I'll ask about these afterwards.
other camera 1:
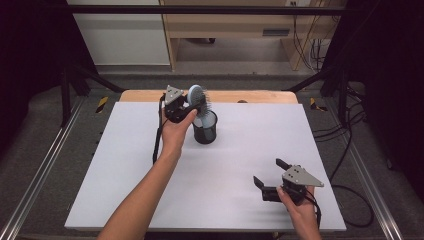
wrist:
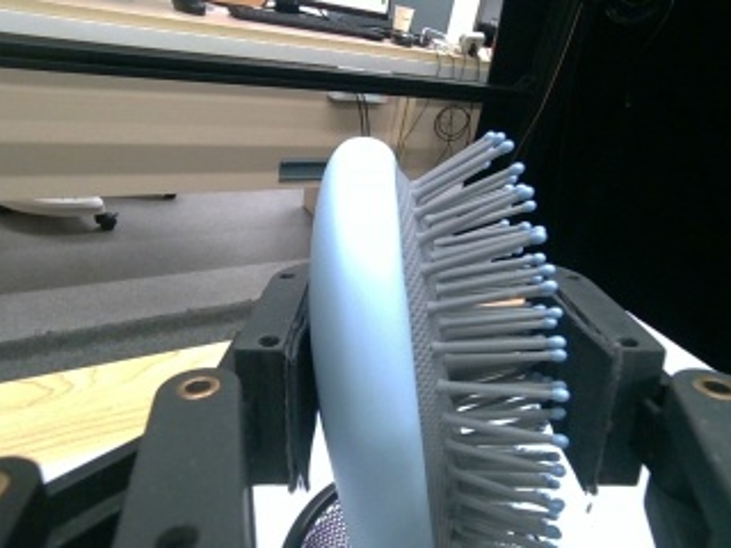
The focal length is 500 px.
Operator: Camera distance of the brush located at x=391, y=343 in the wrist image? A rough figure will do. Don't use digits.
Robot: Seventy-four millimetres
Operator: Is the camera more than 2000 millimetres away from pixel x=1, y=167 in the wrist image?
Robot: No
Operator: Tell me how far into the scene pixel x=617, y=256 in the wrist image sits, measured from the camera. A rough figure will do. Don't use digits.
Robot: One thousand three hundred forty-seven millimetres
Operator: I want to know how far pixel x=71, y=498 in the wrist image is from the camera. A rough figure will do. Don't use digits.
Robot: Sixty-two millimetres
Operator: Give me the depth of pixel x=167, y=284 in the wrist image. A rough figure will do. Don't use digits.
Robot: One thousand five hundred five millimetres
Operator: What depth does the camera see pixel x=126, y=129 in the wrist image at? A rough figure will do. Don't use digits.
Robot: One thousand one hundred sixty-three millimetres
